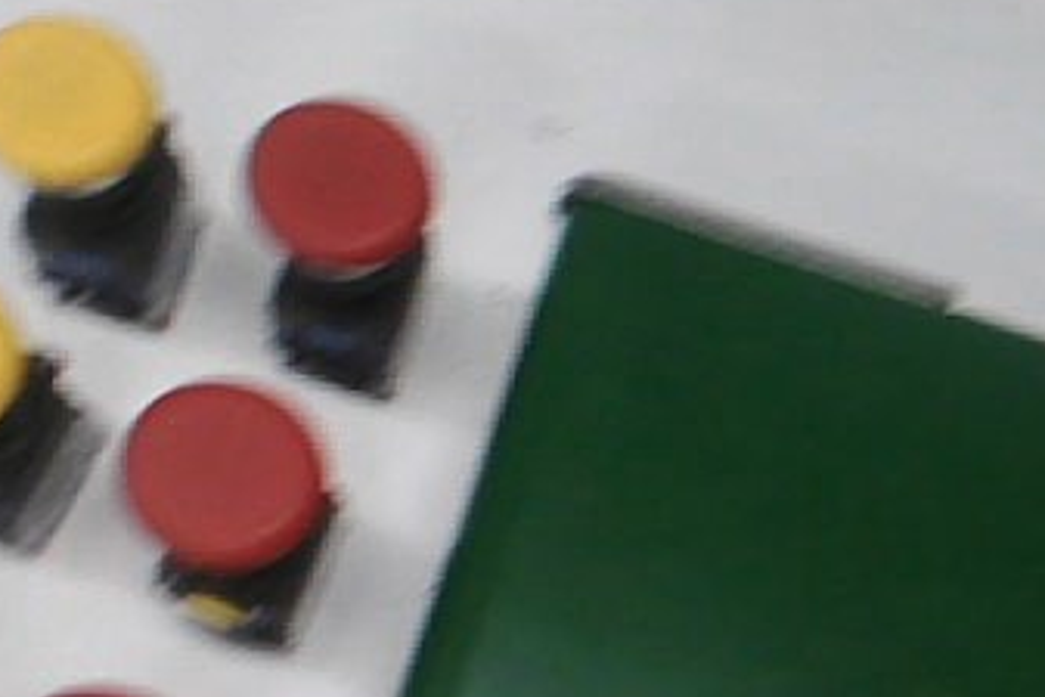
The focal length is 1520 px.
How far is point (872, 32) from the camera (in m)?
0.406
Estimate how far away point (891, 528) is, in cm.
29.2
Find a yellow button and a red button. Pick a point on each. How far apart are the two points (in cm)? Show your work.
Yellow button: at (60, 88), depth ≈ 30.2 cm
Red button: at (342, 187), depth ≈ 29.9 cm
Difference across the image ≈ 5.9 cm
Depth difference = 30.2 - 29.9 = 0.3 cm
Straight-line distance = √(difference across the image² + depth difference²) = √(5.9² + 0.3²) = 5.9 cm
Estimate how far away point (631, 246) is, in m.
0.305
